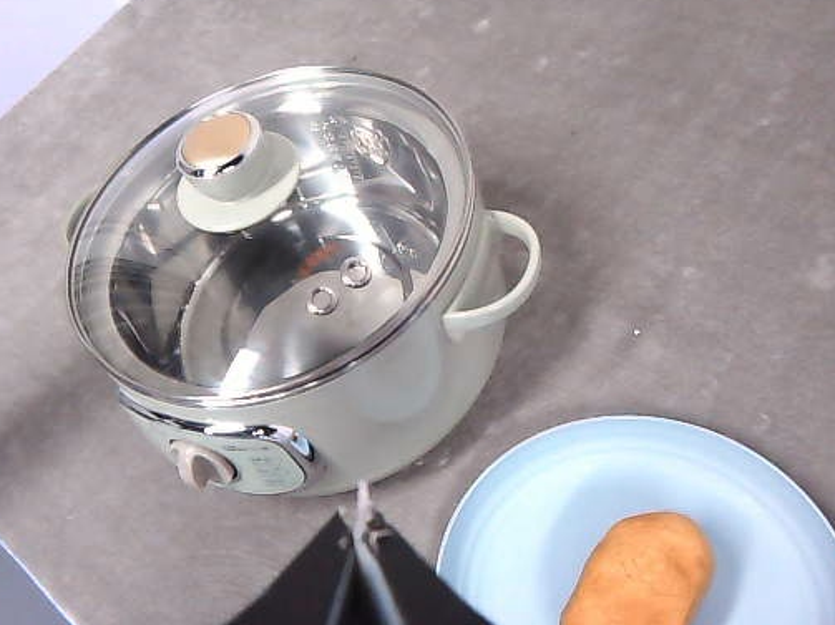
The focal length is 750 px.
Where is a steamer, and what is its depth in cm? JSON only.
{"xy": [379, 388], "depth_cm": 37.6}
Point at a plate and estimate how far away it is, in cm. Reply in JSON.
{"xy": [794, 569], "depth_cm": 37.5}
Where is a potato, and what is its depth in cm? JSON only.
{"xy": [636, 594], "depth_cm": 34.1}
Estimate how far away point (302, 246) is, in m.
0.52
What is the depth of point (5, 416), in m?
0.58
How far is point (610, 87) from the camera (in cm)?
58.5
